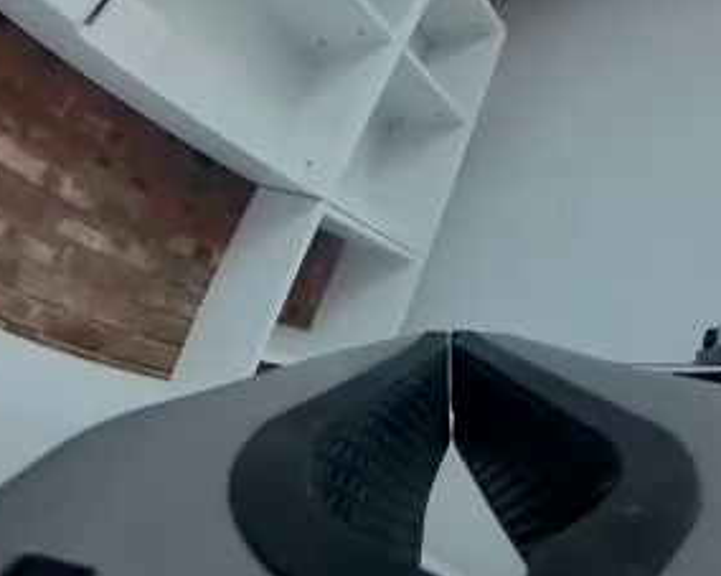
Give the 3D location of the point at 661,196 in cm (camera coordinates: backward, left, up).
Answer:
(-74.4, -73.1, 17.8)

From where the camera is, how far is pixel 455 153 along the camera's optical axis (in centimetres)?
79.6

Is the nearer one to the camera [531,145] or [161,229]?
[161,229]

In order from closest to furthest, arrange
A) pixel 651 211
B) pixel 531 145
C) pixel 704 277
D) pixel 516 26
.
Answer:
pixel 704 277 → pixel 651 211 → pixel 531 145 → pixel 516 26

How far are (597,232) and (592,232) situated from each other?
0.043ft

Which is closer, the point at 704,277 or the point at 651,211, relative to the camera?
the point at 704,277

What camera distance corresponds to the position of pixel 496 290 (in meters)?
1.020

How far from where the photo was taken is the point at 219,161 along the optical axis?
0.724m

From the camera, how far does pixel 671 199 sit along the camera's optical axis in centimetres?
72.6

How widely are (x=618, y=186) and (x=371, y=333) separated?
0.715 metres

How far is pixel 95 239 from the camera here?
0.676 metres

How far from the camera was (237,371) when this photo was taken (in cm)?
62.8

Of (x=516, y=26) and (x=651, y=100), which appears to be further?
(x=516, y=26)

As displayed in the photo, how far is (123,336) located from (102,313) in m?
0.061

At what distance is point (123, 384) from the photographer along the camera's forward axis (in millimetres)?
693

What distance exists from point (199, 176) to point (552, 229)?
0.863 m

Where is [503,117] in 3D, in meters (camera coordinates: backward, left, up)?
(-1.121, -0.472, 0.551)

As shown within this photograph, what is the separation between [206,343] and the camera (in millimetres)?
720

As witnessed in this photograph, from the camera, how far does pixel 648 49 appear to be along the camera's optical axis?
31.11 inches

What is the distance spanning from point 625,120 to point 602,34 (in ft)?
1.284

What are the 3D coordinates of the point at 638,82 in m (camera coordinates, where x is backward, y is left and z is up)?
(-0.809, -0.807, 0.555)

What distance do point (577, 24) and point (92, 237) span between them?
1.535 metres

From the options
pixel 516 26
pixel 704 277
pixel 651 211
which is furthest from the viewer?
pixel 516 26
